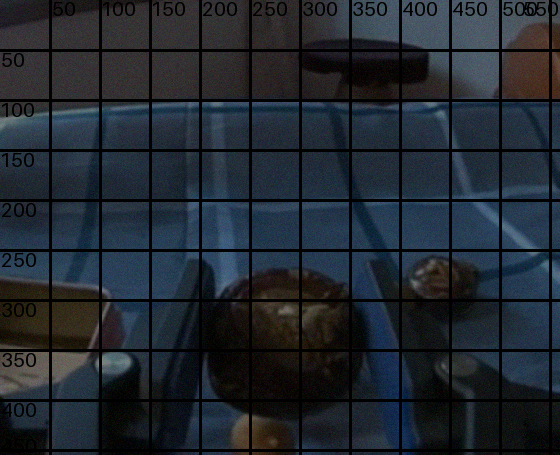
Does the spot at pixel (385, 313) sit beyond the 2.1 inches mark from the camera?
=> Yes
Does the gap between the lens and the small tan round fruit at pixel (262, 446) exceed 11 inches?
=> No
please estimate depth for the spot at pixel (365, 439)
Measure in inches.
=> 7.6 inches
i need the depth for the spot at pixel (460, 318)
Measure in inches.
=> 10.2 inches
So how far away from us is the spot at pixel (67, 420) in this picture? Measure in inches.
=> 2.6 inches
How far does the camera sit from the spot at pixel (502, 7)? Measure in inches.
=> 81.8 inches
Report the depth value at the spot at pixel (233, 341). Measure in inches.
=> 4.2 inches
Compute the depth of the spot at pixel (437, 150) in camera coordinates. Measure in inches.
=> 16.0 inches
